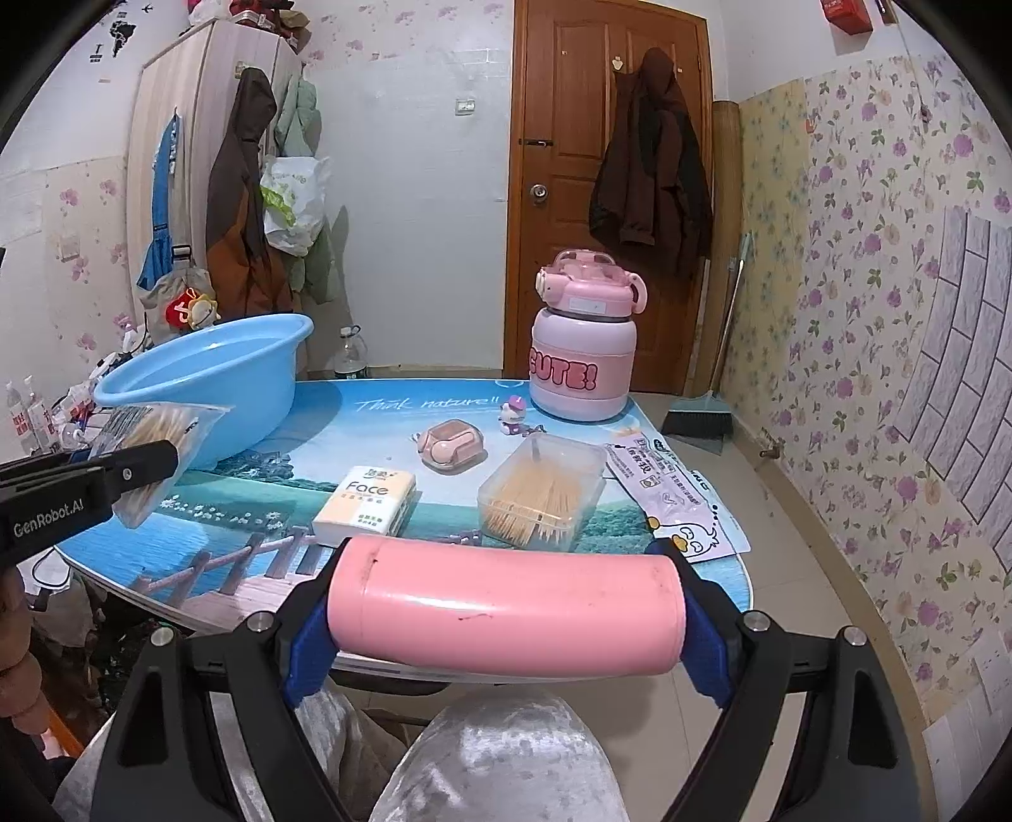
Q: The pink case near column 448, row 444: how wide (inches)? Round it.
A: Around 2 inches across.
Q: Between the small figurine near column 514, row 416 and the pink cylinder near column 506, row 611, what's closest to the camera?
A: That's the pink cylinder.
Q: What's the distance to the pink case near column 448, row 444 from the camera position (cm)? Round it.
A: 28 centimeters from the camera.
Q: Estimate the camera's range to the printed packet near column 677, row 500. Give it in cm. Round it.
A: It's 25 centimeters away.
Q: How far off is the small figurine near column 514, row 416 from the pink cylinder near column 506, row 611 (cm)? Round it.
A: 26 centimeters or so.
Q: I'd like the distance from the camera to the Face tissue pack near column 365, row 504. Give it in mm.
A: 220 millimeters.
